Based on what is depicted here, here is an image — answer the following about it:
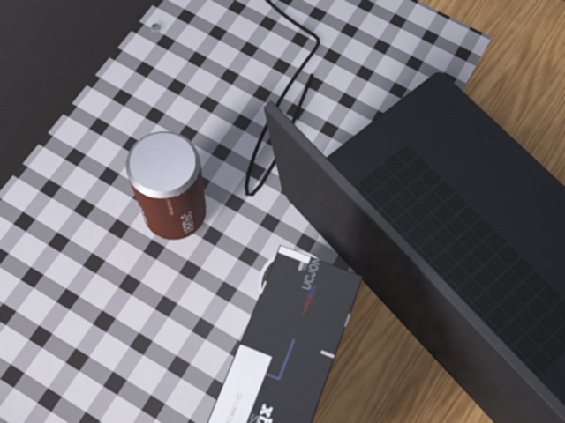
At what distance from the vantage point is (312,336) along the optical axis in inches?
15.50

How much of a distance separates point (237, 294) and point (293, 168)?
0.168 metres

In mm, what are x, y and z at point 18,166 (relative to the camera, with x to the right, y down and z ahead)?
(-487, -84, 1258)

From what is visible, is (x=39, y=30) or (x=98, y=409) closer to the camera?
(x=98, y=409)

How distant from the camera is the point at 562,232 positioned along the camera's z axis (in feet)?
2.374

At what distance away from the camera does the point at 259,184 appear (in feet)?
2.405

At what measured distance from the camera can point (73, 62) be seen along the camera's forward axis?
122.1cm

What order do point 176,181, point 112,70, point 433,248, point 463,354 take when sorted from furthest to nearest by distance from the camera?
point 112,70 → point 433,248 → point 176,181 → point 463,354

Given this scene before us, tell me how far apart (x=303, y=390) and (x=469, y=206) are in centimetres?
40.7

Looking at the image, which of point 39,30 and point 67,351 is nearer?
point 67,351

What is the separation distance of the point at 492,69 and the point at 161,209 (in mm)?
436

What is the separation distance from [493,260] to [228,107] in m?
0.331

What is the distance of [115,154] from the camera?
0.741 metres

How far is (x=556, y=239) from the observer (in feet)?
2.363

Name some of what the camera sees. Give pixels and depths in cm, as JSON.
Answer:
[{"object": "laptop", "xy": [458, 228], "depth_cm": 71.7}]

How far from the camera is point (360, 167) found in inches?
29.07

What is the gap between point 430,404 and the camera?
66.2 centimetres

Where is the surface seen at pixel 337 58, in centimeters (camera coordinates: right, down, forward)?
(6.5, -18.0, 80.2)
